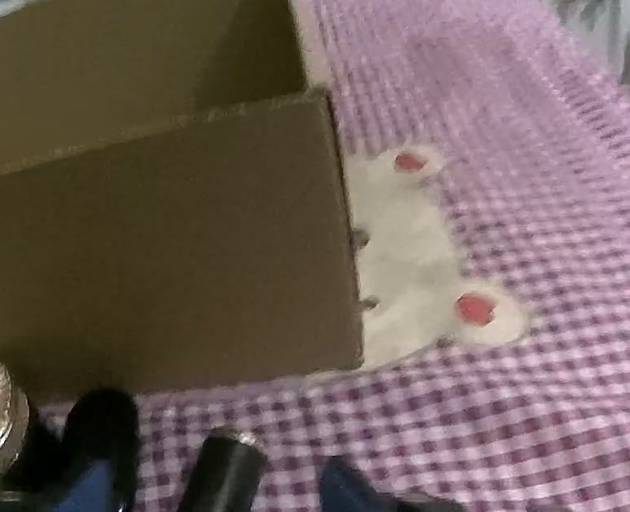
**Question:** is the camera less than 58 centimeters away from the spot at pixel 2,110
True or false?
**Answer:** true

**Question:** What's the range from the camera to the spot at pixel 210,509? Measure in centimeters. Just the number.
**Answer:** 16.2

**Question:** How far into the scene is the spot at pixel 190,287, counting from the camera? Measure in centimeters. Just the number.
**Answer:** 19.4

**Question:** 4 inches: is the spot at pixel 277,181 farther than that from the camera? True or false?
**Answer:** true

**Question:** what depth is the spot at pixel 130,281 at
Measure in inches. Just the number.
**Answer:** 7.5

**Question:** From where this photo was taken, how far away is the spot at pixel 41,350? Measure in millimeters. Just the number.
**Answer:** 205

